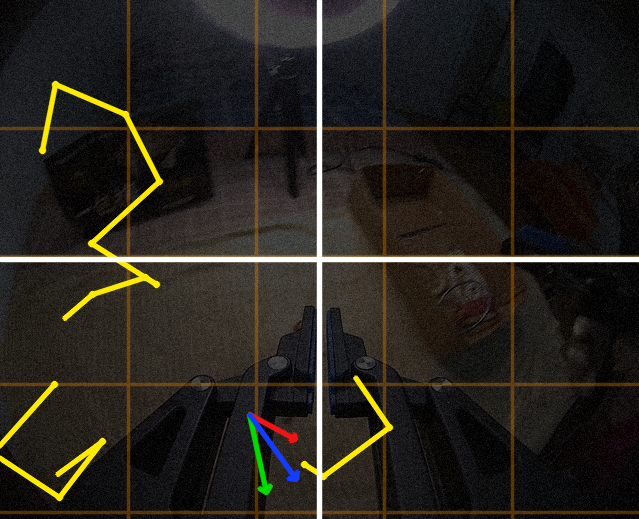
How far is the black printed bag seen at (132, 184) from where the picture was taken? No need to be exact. 10 inches
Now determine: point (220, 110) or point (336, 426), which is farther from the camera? Point (220, 110)
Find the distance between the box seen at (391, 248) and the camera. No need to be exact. 11 inches
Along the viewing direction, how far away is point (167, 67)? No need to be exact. 24 inches
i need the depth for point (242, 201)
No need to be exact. 13 inches
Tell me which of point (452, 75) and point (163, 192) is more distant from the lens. Point (452, 75)
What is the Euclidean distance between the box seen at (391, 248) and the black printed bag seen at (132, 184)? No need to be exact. 13 inches
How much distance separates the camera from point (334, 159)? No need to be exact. 17 inches
